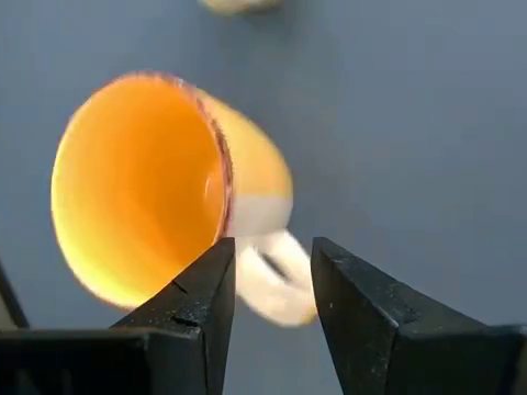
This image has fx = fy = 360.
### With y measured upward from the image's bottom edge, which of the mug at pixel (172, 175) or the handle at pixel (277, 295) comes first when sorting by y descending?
the mug

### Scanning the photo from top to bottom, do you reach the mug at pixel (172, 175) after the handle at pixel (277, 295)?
no

